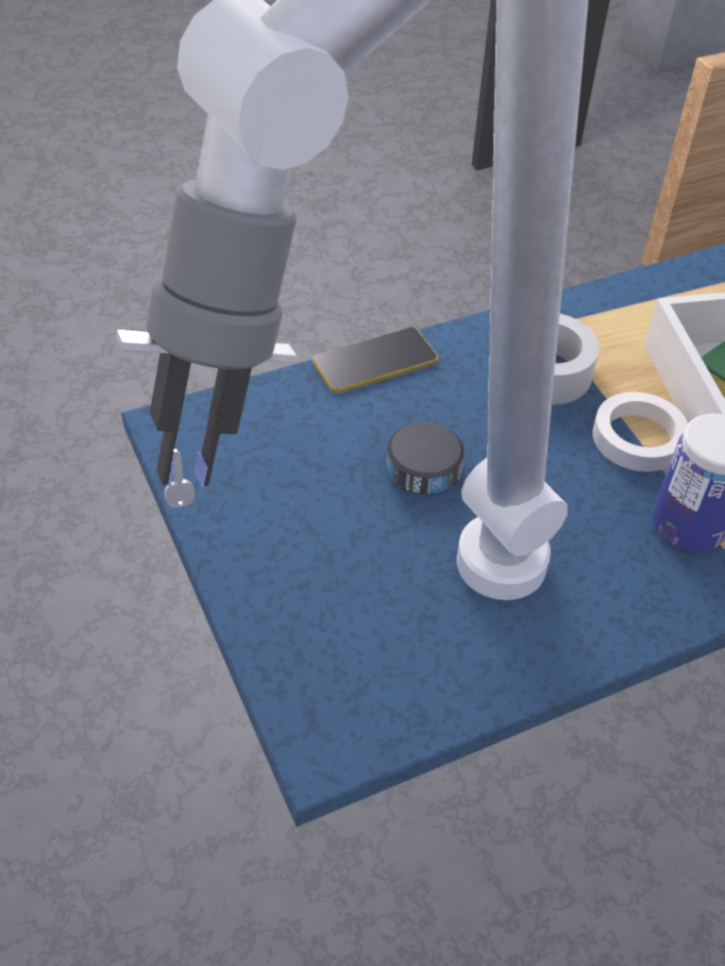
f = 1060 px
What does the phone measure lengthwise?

around 14.5 centimeters

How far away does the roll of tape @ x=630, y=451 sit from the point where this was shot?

Around 119.4 centimeters.

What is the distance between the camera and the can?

The can sits about 116.4 centimeters away.

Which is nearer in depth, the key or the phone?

The key is nearer the lens.

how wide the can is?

Something like 8.3 centimeters.

